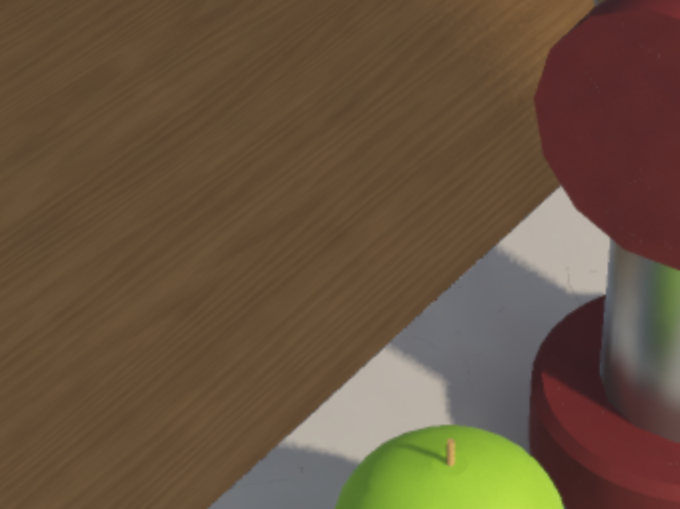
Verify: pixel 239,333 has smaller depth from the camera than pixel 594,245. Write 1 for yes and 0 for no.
0
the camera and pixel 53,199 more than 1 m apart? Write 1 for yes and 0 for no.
1
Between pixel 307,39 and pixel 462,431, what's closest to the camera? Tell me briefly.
In the comparison between pixel 307,39 and pixel 462,431, the closer to the camera is pixel 462,431.
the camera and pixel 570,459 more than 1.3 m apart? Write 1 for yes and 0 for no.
0
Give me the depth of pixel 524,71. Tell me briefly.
From where the picture was taken, pixel 524,71 is about 2.16 m away.
